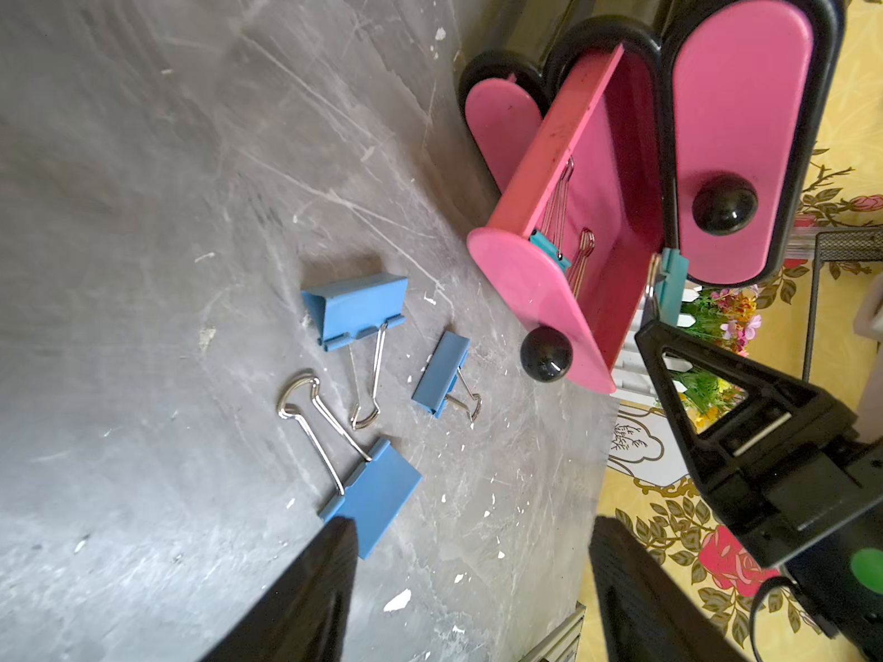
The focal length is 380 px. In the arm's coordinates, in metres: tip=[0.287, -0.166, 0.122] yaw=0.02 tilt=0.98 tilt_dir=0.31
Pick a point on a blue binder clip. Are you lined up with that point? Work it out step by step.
Blue binder clip: at (377, 488)
Going straight down, the gripper lands at: (245, 414)
Gap right in the image ≈ 0.056 m
Gap up in the image ≈ -0.060 m
Image right, in the arm's axes = (cos(yaw), sin(yaw)) = (cos(0.02), sin(0.02)) = (1.000, 0.020)
Image up, in the arm's axes = (-sin(yaw), cos(yaw)) = (-0.020, 1.000)
Move = gap right × image right + gap up × image up = 0.056 × (1.000, 0.020) + (-0.060) × (-0.020, 1.000) = (0.057, -0.059) m
Target = tip + move = (0.287, -0.166) + (0.057, -0.059) = (0.344, -0.225) m
Length of the move = √(0.057² + (-0.059)²) = 0.082 m
Lined up (within 0.02 m)? 0.082 ≥ 0.02, so no
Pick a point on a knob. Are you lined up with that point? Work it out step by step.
Knob: at (725, 201)
Going straight down, the gripper lands at: (245, 414)
Gap right in the image ≈ 0.197 m
Gap up in the image ≈ 0.086 m
Image right, in the arm's axes = (cos(yaw), sin(yaw)) = (cos(0.02), sin(0.02)) = (1.000, 0.020)
Image up, in the arm's axes = (-sin(yaw), cos(yaw)) = (-0.020, 1.000)
Move = gap right × image right + gap up × image up = 0.197 × (1.000, 0.020) + 0.086 × (-0.020, 1.000) = (0.195, 0.090) m
Target = tip + move = (0.287, -0.166) + (0.195, 0.090) = (0.482, -0.076) m
Length of the move = √(0.195² + 0.090²) = 0.215 m
Lined up (within 0.02 m)? 0.215 ≥ 0.02, so no
